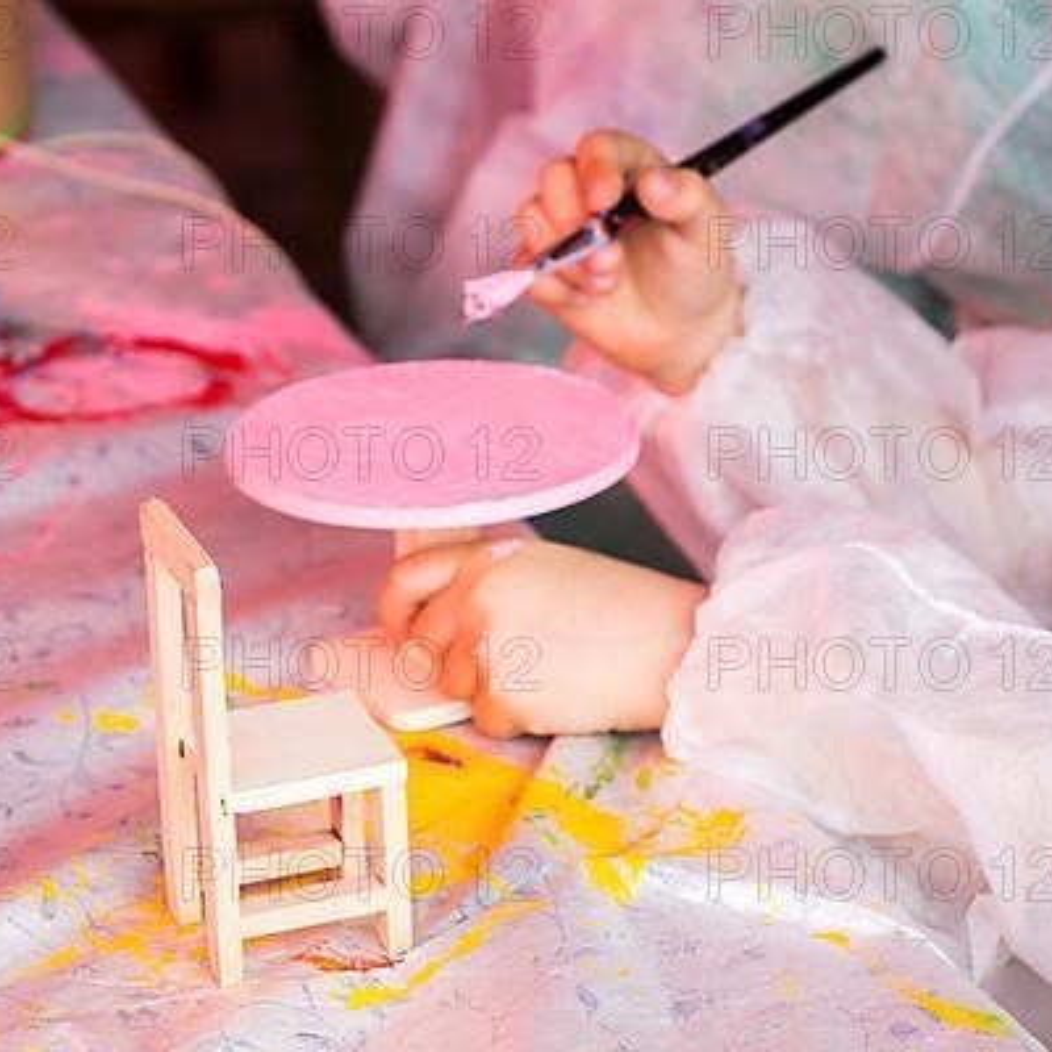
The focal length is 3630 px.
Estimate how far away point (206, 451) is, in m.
1.465
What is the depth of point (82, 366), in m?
1.541
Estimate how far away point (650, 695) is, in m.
1.244
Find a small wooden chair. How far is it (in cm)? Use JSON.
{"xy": [261, 779], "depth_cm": 110.9}
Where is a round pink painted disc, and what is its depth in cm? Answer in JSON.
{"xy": [432, 445], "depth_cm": 123.4}
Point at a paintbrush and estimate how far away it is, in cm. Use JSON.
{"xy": [632, 206], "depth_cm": 138.7}
